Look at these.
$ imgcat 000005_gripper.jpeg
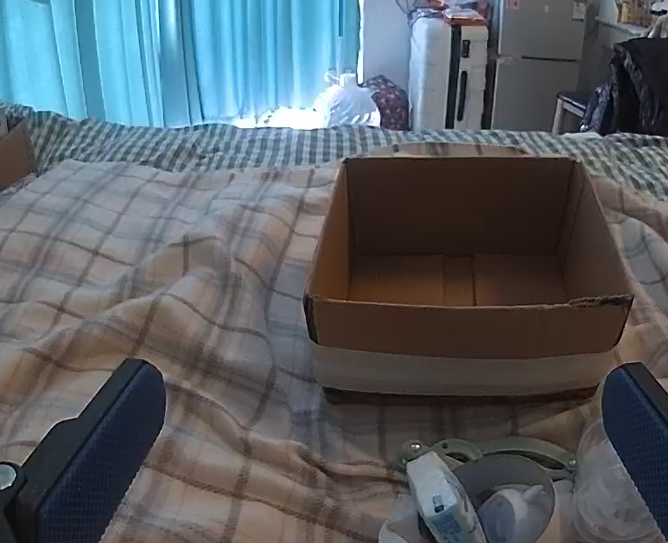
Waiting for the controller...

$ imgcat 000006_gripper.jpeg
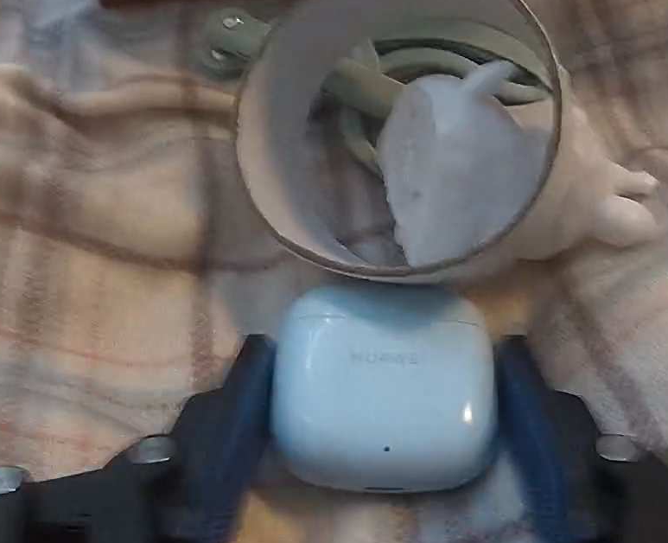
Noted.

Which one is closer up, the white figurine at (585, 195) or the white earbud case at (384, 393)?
The white earbud case
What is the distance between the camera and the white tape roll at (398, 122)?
13.6 cm
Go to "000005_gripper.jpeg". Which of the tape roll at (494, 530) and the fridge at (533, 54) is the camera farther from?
The fridge
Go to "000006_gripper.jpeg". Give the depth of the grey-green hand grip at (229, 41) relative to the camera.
15.8 cm
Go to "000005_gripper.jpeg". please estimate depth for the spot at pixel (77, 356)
35.1 cm
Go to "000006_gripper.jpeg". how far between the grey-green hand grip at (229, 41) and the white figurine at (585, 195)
11.8 cm
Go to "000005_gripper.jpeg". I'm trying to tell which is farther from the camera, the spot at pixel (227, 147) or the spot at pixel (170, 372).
The spot at pixel (227, 147)
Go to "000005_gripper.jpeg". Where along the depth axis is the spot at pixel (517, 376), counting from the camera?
35.5 cm
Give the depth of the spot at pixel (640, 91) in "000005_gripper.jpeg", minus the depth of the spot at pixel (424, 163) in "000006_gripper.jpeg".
123.2 cm
